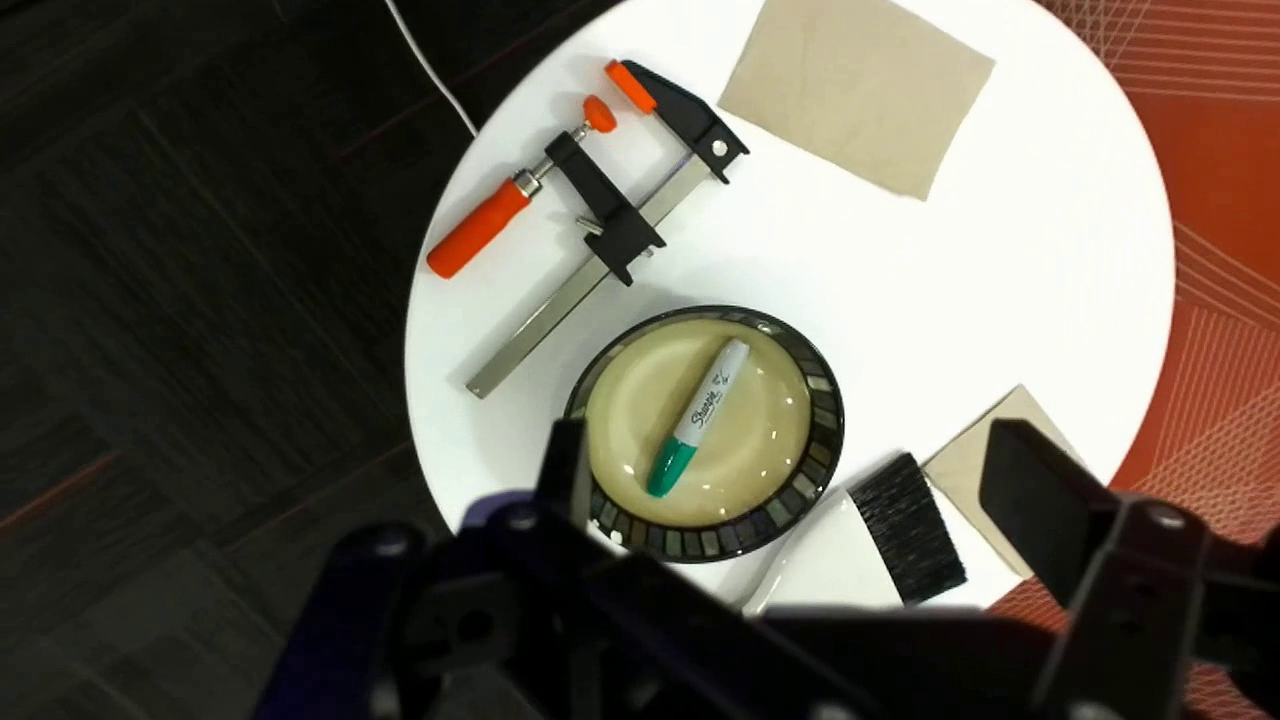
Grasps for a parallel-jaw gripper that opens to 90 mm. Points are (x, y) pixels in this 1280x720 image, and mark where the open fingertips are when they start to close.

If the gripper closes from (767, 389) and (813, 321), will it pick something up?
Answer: Yes

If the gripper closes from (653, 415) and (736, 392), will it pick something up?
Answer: Yes

